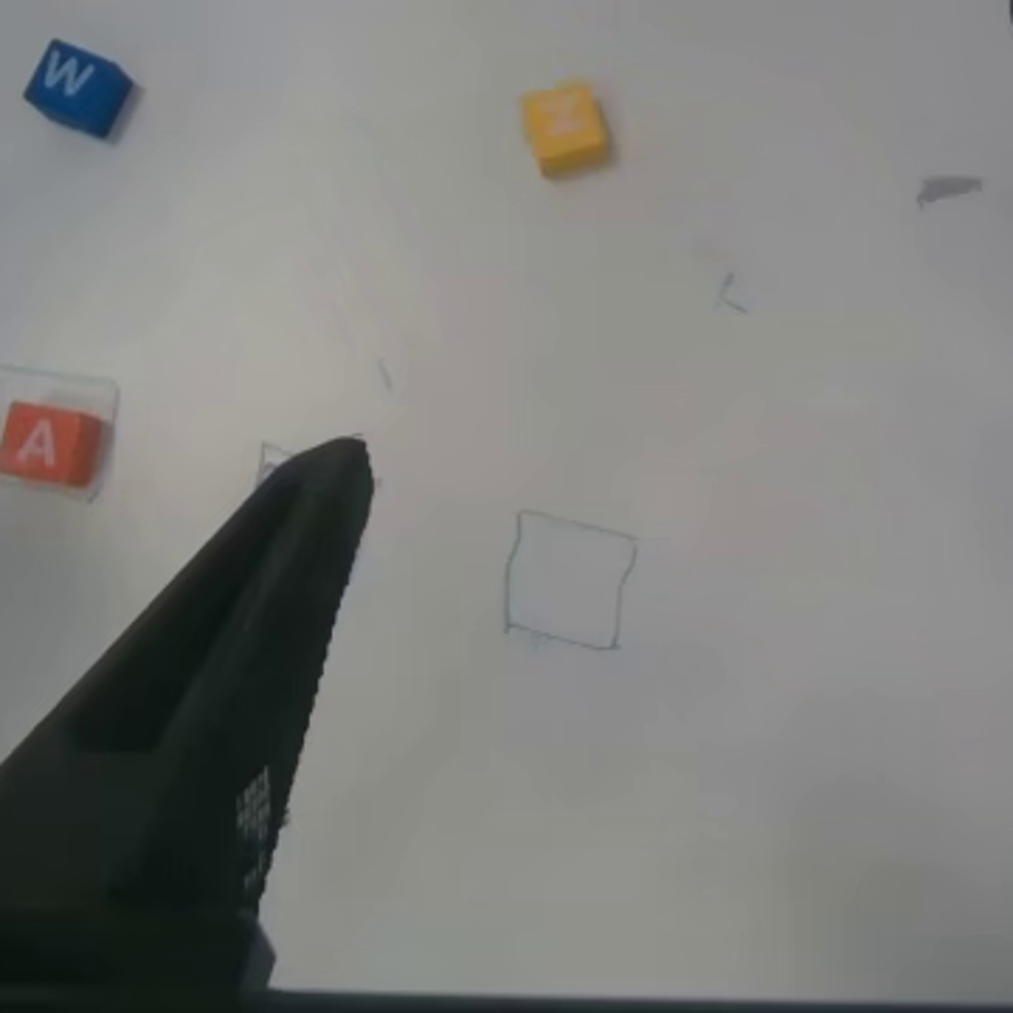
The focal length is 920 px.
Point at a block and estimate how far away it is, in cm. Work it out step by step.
Position in the image: (83, 85)
Edge pixels: (64, 122), (94, 55)
Size in pixels = sqrt((94 - 64)^2 + (122 - 55)^2) = 73 px
Real size: about 3.1 cm
Distance from the camera = focal length * real size / size in pixels = 920 * 3.1 / 73 = 39.1 cm
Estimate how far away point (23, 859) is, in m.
0.07
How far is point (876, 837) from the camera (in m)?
0.37
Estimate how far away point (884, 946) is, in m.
0.36
